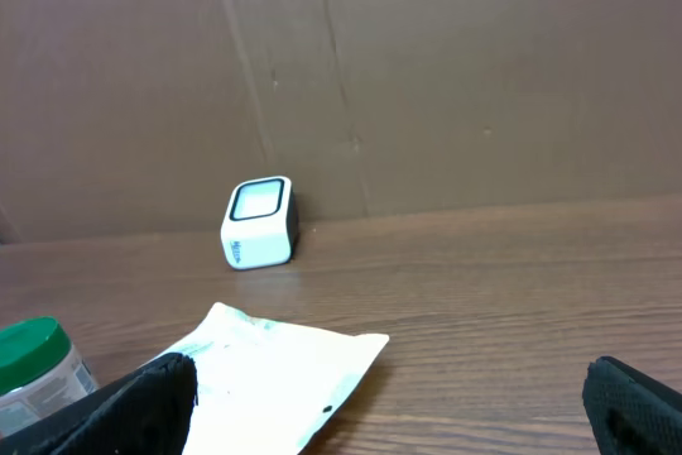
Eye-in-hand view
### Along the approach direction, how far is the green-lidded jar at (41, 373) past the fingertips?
16.6 centimetres ahead.

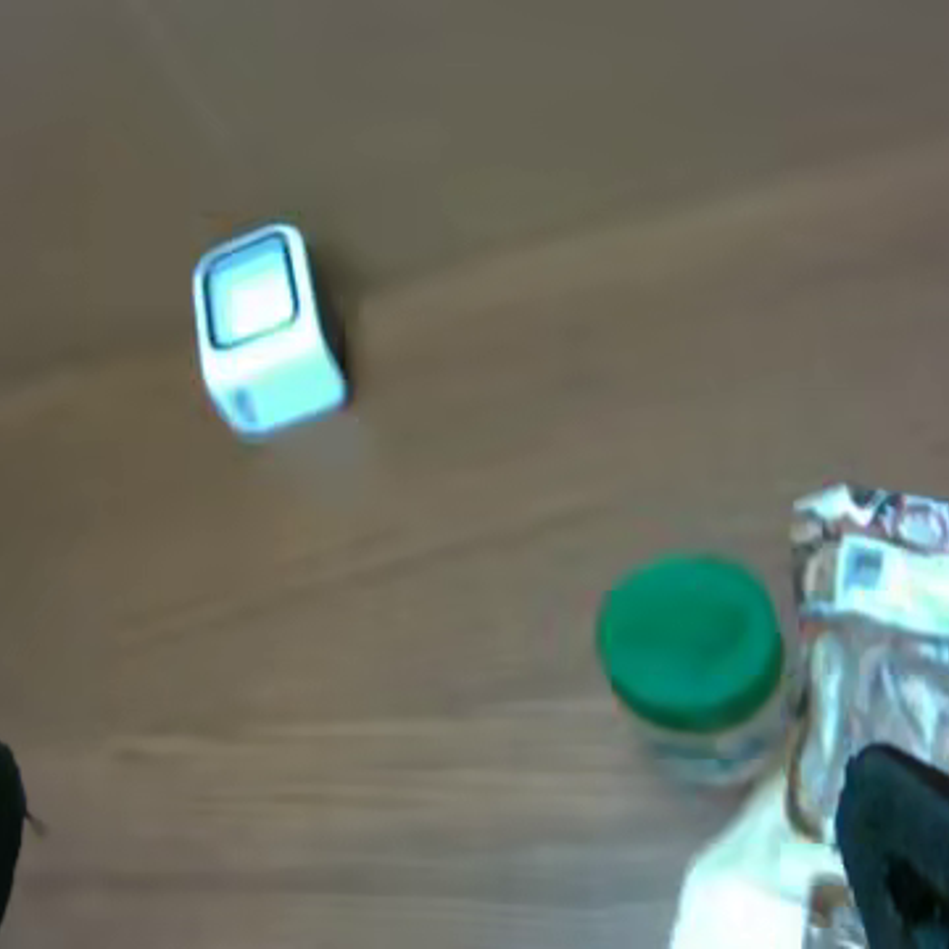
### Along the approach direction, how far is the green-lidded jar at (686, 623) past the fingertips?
18.8 centimetres ahead.

